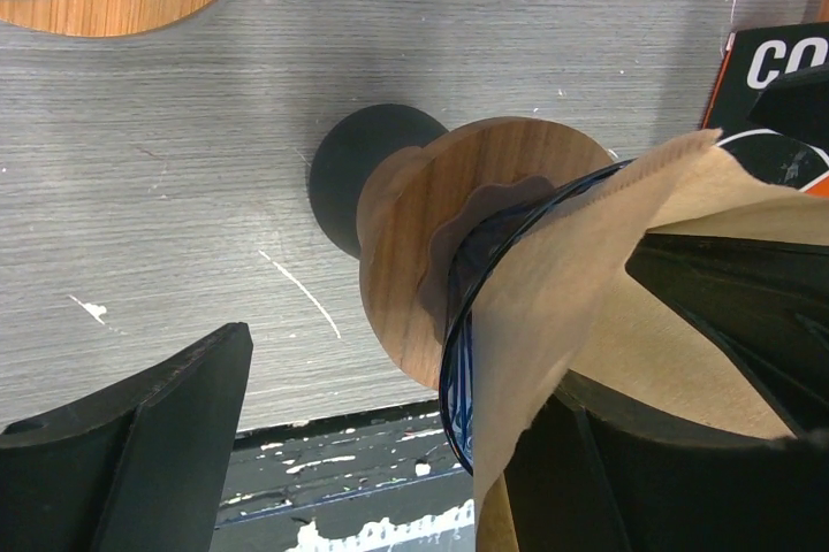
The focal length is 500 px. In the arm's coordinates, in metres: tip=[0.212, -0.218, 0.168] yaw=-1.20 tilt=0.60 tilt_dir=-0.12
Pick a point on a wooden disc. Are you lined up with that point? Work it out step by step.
Wooden disc: pixel (509, 148)
Going straight down, the gripper lands at: (285, 223)
Error right in the picture: about 0.048 m
Error up in the picture: about 0.053 m
Picture right, in the arm's axes = (cos(yaw), sin(yaw)) = (cos(-1.20), sin(-1.20)) = (0.362, -0.932)
Picture up, in the arm's axes = (-sin(yaw), cos(yaw)) = (0.932, 0.362)
Move = error right * picture right + error up * picture up = 0.048 * (0.362, -0.932) + 0.053 * (0.932, 0.362) = (0.067, -0.026) m
Goal = tip + move = (0.212, -0.218) + (0.067, -0.026) = (0.279, -0.244) m
Distance to move = sqrt(0.067^2 + (-0.026)^2) = 0.072 m
Lined up (within 0.02 m)? 0.072 >= 0.02, so no
